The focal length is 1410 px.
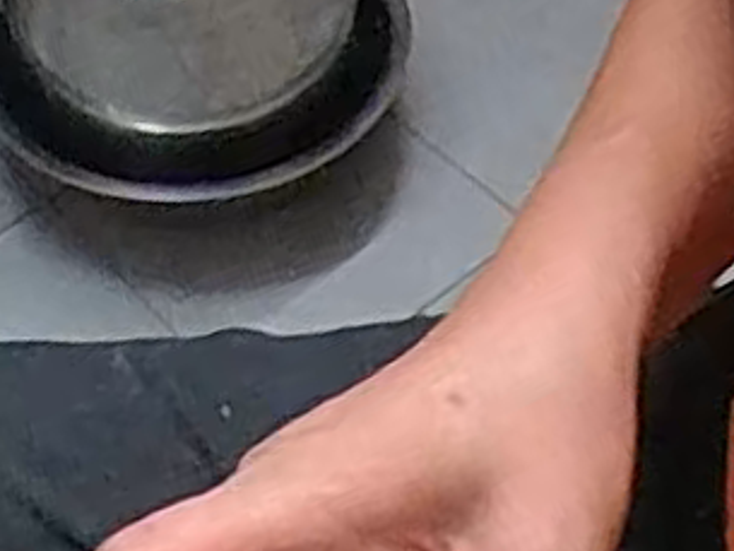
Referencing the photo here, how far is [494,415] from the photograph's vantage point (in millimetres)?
286

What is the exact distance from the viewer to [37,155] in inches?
46.72

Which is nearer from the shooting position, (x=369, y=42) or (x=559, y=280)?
(x=559, y=280)

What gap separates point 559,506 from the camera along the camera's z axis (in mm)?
281

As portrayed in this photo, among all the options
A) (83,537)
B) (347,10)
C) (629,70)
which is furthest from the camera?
(347,10)

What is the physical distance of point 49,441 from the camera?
1.647ft

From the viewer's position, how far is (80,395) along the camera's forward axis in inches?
20.39

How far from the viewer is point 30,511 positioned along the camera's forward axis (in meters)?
0.50

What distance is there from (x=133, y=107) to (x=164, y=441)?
29.39 inches

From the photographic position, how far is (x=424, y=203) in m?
1.29

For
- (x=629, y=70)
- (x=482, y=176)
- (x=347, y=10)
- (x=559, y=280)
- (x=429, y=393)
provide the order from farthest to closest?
(x=482, y=176) → (x=347, y=10) → (x=629, y=70) → (x=559, y=280) → (x=429, y=393)

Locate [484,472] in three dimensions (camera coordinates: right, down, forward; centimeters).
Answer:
(2.2, 3.8, 28.1)

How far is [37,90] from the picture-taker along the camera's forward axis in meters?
1.18

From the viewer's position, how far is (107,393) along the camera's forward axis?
519 millimetres

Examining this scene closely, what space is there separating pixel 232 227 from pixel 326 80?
0.496 ft

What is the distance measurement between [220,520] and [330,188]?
982 millimetres

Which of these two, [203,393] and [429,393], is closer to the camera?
[429,393]

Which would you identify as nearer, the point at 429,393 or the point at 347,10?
the point at 429,393

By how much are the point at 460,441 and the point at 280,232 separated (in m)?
0.95

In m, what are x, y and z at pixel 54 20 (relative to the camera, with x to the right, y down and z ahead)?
(-0.264, -0.215, 1.162)

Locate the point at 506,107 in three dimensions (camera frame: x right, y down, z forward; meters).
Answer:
(0.131, -0.159, 1.340)

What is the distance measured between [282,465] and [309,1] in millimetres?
878

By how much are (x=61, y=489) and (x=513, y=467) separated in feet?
0.84
